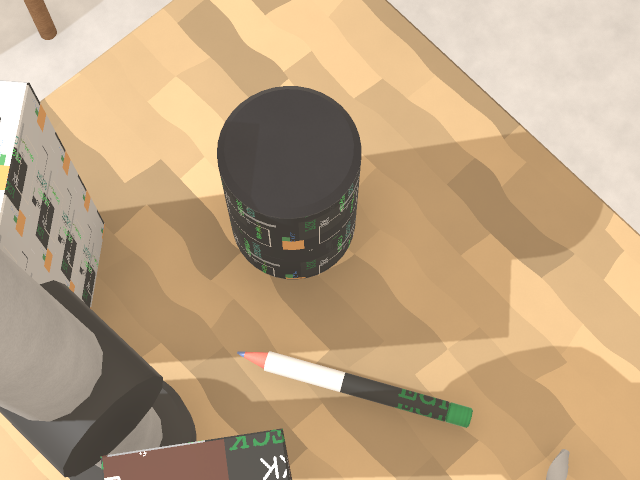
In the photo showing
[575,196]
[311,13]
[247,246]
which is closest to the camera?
[247,246]

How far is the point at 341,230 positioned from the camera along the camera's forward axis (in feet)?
1.945

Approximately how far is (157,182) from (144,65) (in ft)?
0.267

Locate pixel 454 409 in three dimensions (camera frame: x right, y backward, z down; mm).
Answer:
(75, -603, 95)

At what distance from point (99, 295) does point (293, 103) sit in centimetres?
17.5

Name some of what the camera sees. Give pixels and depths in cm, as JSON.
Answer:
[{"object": "marker", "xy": [361, 387], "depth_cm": 60.7}]

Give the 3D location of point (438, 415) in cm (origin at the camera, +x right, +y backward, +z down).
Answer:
(6.6, -60.3, 9.8)

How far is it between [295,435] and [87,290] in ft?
0.476

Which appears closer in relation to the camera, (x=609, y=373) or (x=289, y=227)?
(x=289, y=227)

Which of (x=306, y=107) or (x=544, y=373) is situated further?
(x=544, y=373)

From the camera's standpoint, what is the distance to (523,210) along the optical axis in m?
0.655

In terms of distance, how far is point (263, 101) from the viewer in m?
0.557

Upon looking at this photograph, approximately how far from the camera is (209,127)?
2.210ft

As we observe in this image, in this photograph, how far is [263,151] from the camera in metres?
0.548

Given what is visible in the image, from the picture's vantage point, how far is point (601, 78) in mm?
1742

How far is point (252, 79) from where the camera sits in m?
0.685

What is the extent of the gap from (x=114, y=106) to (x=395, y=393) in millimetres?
252

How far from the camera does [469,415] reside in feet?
1.974
